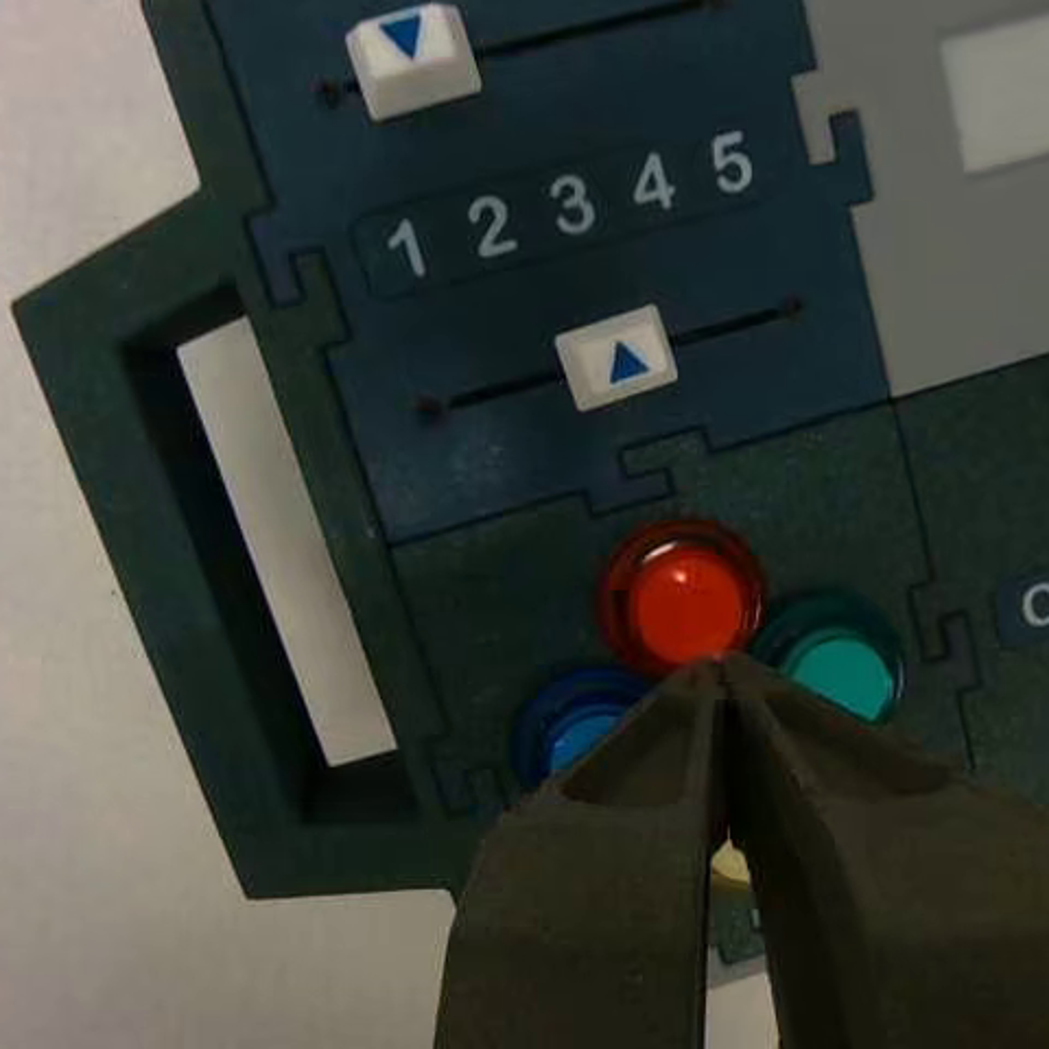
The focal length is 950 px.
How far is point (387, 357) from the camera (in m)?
0.167
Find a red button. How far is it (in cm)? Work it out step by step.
Pixel: (685, 597)
Edge pixels: (596, 619), (759, 567)
Size in the image = sqrt((759 - 596)**2 + (619 - 567)**2) = 171 px
Physical size ~ 3.2 cm
Distance from the camera = focal length * physical size / size in the image = 950 * 3.2 / 171 = 17.8 cm
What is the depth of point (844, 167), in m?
0.174
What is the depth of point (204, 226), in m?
0.159
